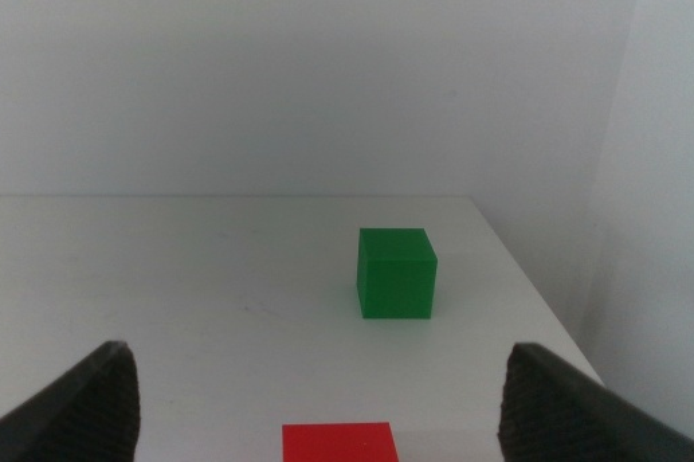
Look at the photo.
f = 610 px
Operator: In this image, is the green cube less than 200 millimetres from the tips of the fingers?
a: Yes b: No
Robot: b
